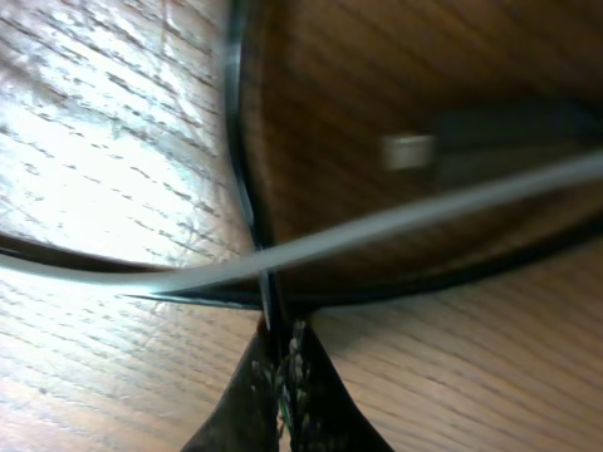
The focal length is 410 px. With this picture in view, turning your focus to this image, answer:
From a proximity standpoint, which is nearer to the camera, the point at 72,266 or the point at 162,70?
the point at 162,70

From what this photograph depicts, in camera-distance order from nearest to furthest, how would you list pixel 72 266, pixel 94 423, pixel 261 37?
pixel 261 37, pixel 72 266, pixel 94 423

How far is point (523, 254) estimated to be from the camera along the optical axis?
0.280 ft

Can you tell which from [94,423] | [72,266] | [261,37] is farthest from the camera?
[94,423]

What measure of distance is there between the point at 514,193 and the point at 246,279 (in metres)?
0.054

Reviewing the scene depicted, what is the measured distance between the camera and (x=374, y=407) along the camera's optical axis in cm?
11.3

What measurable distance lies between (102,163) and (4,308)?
4.8cm

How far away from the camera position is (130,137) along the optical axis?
0.223 ft

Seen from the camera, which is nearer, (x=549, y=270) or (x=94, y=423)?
(x=549, y=270)

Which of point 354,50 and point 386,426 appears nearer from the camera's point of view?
point 354,50

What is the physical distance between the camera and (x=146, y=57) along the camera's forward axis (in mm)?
61

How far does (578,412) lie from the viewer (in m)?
0.117

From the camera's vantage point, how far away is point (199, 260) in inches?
3.27

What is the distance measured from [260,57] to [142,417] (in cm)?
10.3

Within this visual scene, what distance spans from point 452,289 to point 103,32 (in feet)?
0.268

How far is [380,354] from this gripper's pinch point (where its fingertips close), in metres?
0.026

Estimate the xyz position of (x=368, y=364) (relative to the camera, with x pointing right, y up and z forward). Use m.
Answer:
(0.017, -0.035, 0.103)

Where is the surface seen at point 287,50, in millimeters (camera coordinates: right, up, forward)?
(-2, 27, 62)

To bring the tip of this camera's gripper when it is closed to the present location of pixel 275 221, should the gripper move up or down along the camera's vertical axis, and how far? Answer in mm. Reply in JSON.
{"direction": "up", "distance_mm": 35}

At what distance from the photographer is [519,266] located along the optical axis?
0.087m

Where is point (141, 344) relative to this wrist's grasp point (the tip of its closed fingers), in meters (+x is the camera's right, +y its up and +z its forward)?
(-0.033, 0.006, 0.002)

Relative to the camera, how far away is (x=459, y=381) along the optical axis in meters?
0.108

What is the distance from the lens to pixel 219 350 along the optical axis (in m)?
0.098

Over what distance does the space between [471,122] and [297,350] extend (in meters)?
0.051

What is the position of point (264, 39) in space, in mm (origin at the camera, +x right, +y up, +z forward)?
(-6, 28, 61)

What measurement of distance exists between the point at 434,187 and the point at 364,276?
0.077ft

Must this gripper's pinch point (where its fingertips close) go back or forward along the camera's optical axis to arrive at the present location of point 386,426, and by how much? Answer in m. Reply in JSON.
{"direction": "forward", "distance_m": 0.023}
